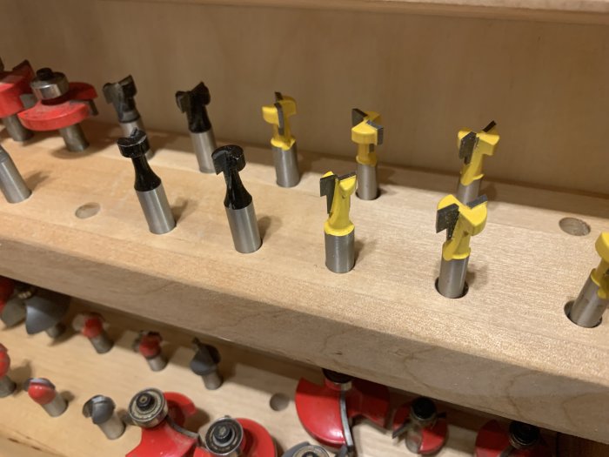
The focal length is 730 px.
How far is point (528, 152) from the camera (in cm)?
33.9
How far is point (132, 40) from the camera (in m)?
0.383
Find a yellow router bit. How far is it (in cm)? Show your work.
Pixel: (458, 240)
Edges: (449, 298), (463, 204)
Size in pixels = √((463 - 449)² + (298 - 204)²) = 95 px
Real size ≈ 3.5 cm
Depth = focal length · real size / size in pixels = 730 · 3.5 / 95 = 26.9 cm
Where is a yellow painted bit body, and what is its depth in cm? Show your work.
Pixel: (463, 228)
Edges: (454, 259), (468, 206)
Size in pixels = √((468 - 454)² + (259 - 206)²) = 55 px
Real size ≈ 2.0 cm
Depth = focal length · real size / size in pixels = 730 · 2.0 / 55 = 26.5 cm
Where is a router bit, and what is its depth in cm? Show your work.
Pixel: (237, 199)
Edges: (225, 146), (250, 252)
Size in pixels = √((250 - 225)² + (252 - 146)²) = 109 px
Real size ≈ 4.5 cm
Depth = focal length · real size / size in pixels = 730 · 4.5 / 109 = 30.1 cm
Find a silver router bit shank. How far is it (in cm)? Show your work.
Pixel: (588, 305)
Edges: (583, 326), (594, 282)
Size in pixels = √((594 - 583)² + (326 - 282)²) = 45 px
Real size ≈ 1.7 cm
Depth = focal length · real size / size in pixels = 730 · 1.7 / 45 = 27.6 cm
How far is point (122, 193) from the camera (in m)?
0.354
